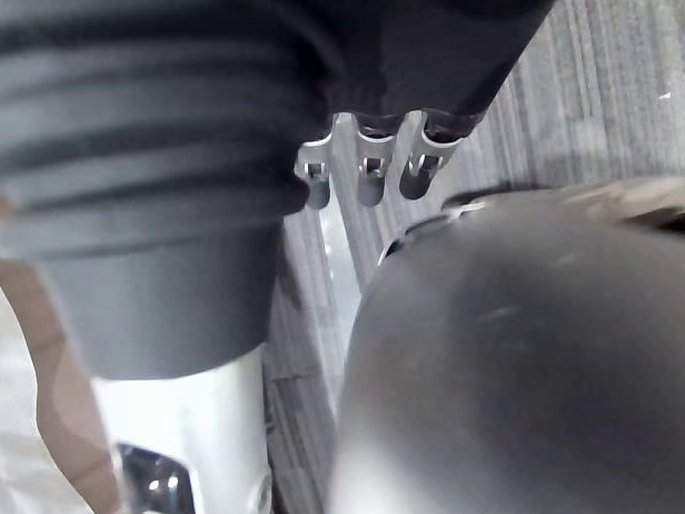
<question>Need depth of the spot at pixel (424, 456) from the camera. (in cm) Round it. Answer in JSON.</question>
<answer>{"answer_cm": 8}</answer>
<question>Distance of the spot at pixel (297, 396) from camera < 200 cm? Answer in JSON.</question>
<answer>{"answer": true}</answer>
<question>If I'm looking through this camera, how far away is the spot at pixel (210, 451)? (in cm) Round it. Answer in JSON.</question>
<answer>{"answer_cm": 6}</answer>
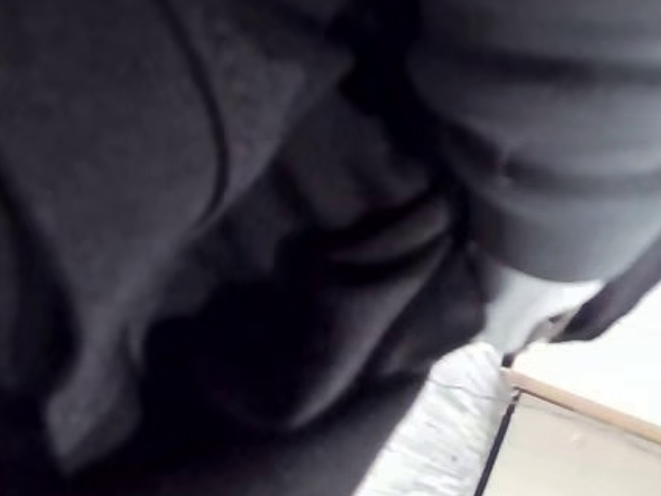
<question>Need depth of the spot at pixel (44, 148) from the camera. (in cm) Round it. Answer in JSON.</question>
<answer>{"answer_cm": 5}</answer>
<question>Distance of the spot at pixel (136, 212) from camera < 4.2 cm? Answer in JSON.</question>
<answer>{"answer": false}</answer>
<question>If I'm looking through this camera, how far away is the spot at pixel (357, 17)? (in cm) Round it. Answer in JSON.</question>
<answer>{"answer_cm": 6}</answer>
